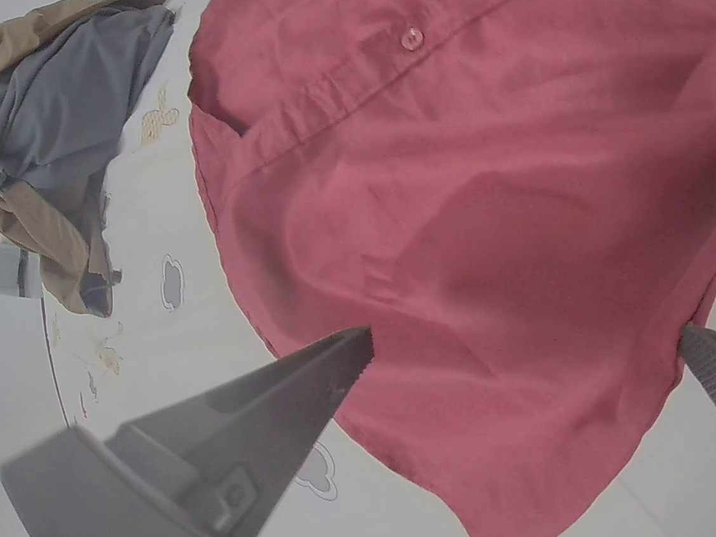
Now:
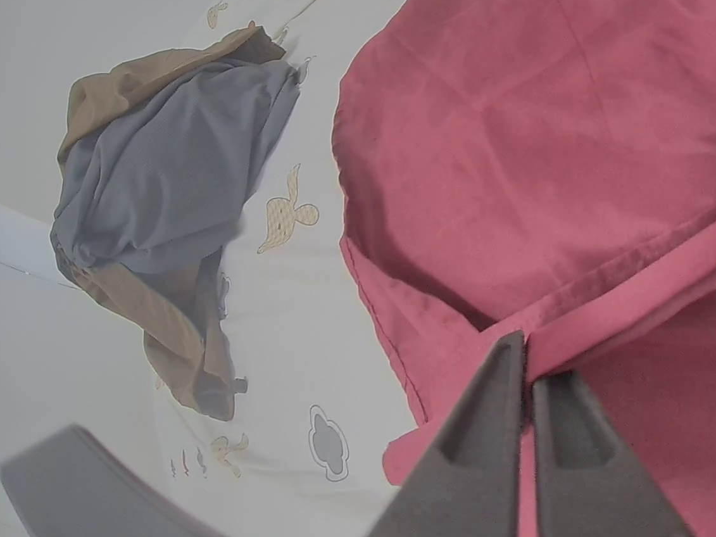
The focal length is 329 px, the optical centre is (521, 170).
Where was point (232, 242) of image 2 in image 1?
[113, 160]
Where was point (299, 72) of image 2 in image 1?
[174, 15]
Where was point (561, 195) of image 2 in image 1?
[307, 58]
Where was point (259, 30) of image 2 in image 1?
out of view
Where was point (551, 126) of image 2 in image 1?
[313, 23]
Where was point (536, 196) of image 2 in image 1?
[295, 61]
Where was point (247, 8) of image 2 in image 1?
out of view
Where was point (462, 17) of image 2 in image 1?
out of view
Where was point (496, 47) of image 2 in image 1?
out of view
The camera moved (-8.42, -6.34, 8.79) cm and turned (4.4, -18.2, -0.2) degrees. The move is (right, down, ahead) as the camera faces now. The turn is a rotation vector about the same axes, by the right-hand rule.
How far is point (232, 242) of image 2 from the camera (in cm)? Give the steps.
Match in image 1: (113, 160)
Lens distortion: too large to triangulate
Estimated depth ≈ 26.5 cm
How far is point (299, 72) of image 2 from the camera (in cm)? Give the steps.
Match in image 1: (174, 15)
Lens distortion: too large to triangulate
Estimated depth ≈ 31.8 cm
